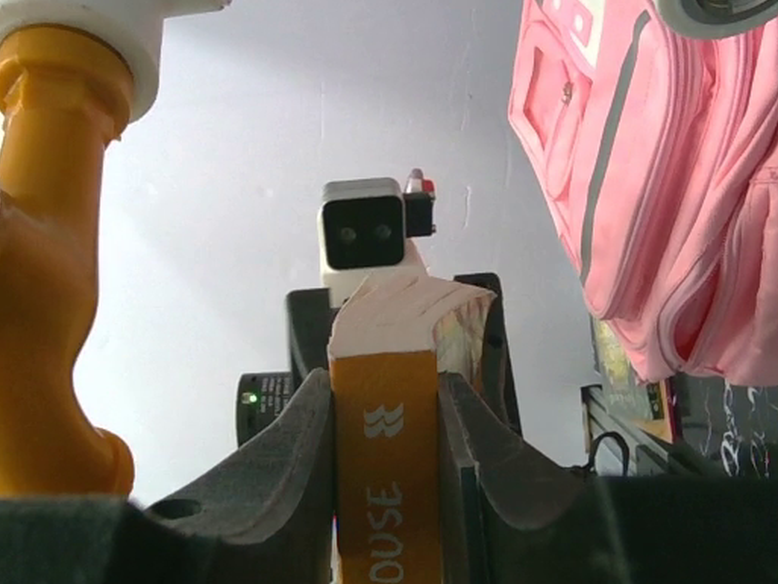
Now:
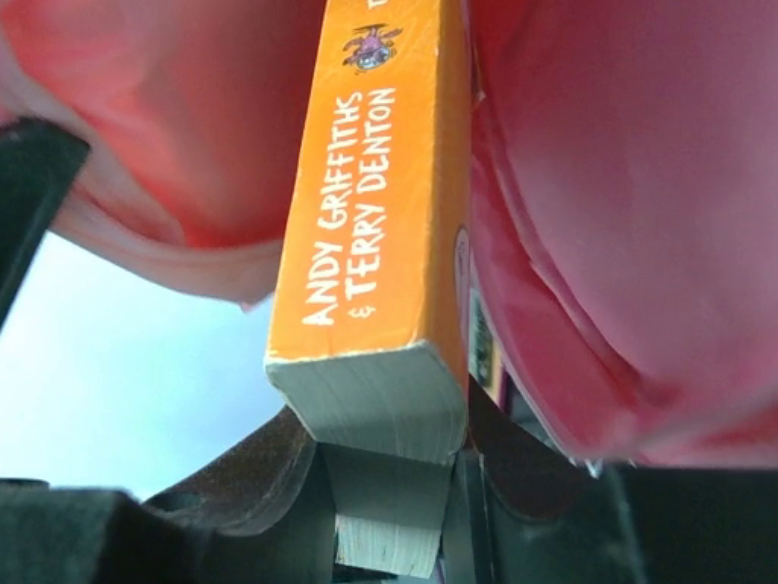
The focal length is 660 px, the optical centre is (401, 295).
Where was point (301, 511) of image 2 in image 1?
on the gripper
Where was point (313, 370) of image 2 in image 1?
moved
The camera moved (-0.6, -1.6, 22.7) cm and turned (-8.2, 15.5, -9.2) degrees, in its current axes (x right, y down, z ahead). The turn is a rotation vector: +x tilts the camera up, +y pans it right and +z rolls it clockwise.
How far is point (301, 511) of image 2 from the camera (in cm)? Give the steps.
Match in image 1: it moves with the camera, so can't triangulate
Depth by eye ≈ 7.8 cm
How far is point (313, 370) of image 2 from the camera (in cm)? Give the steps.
Match in image 1: it moved, so can't triangulate
Depth by eye ≈ 7.8 cm
